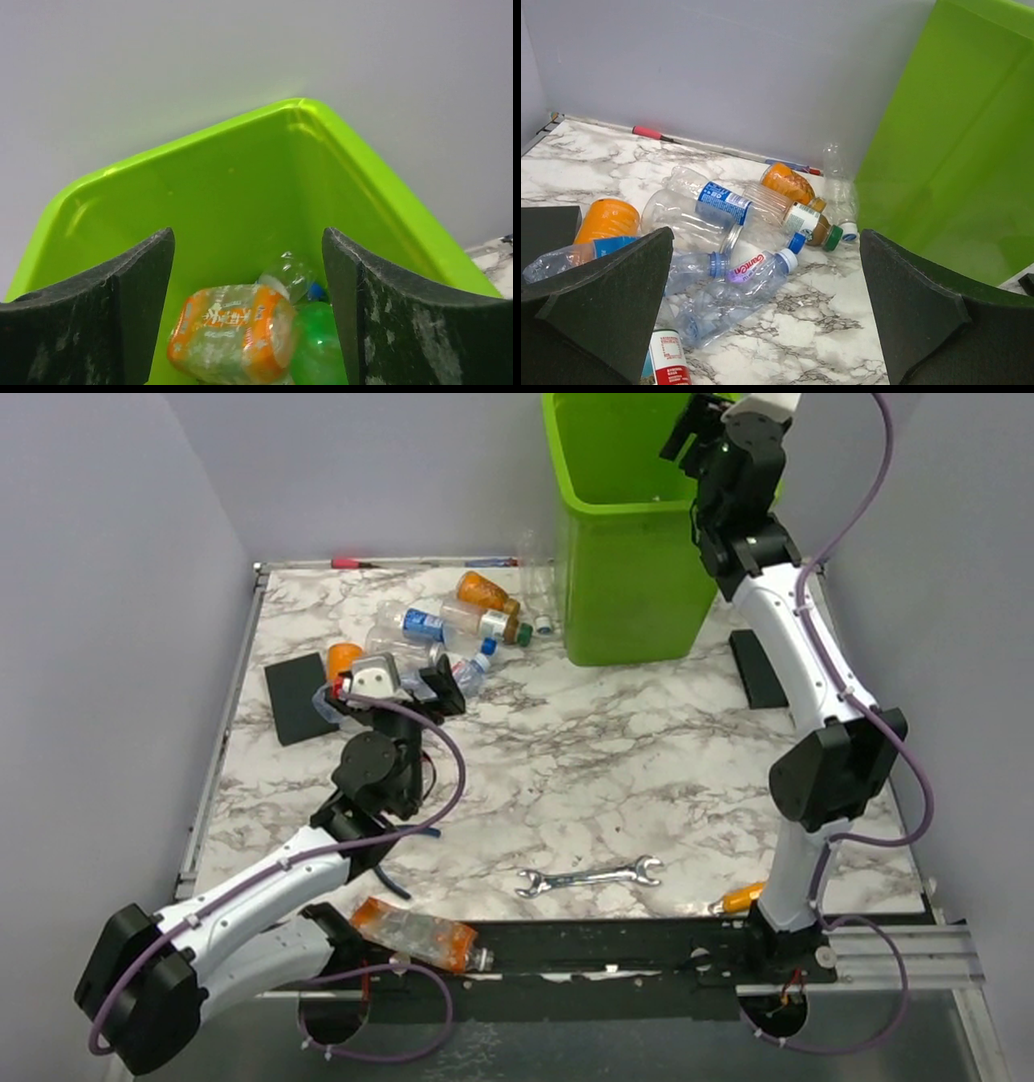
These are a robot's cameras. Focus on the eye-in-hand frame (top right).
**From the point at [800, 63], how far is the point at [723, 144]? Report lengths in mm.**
Close to 230 mm.

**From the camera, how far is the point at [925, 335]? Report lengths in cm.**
8.4 cm.

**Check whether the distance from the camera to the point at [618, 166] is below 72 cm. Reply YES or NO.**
YES

